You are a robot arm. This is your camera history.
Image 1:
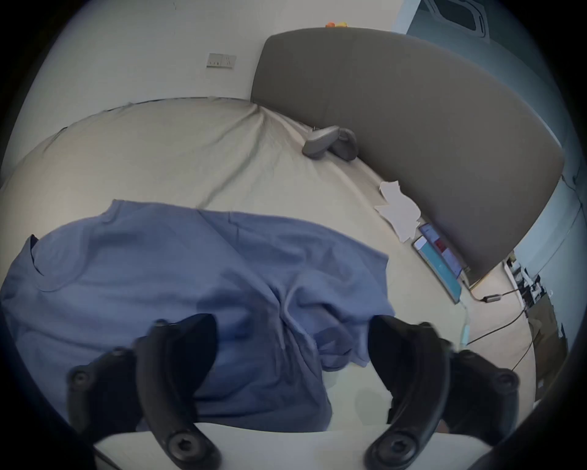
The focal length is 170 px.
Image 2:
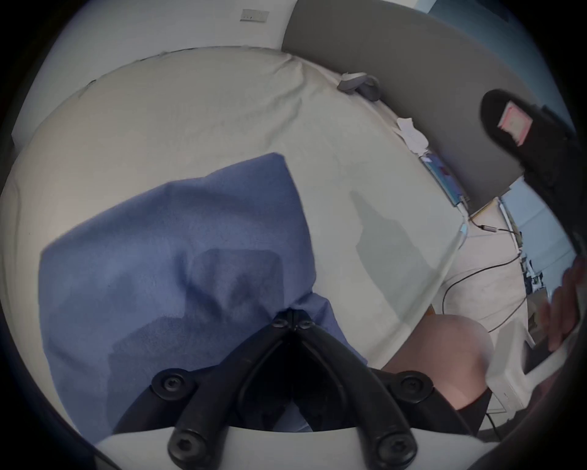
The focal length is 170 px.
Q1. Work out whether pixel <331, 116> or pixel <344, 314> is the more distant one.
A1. Pixel <331, 116>.

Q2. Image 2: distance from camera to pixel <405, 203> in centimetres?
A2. 22.1 centimetres.

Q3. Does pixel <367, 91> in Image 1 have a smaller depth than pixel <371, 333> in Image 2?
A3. No.

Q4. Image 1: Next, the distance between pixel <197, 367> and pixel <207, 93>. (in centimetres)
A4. 129.2 centimetres.

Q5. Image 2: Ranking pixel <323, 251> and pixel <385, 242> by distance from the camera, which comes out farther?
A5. Pixel <385, 242>.

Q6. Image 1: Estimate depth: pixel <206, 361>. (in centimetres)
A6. 6.8 centimetres.

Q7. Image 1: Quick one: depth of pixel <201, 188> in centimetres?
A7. 20.9 centimetres.

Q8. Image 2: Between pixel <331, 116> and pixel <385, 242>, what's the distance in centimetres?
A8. 24.8 centimetres.

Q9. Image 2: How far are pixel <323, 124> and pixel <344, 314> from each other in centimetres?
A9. 26.8 centimetres.

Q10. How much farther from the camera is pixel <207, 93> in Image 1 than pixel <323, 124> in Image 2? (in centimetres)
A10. 52.5 centimetres.

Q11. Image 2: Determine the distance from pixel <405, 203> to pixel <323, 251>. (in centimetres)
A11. 17.1 centimetres.

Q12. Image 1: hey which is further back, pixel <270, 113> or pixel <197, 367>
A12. Pixel <270, 113>.

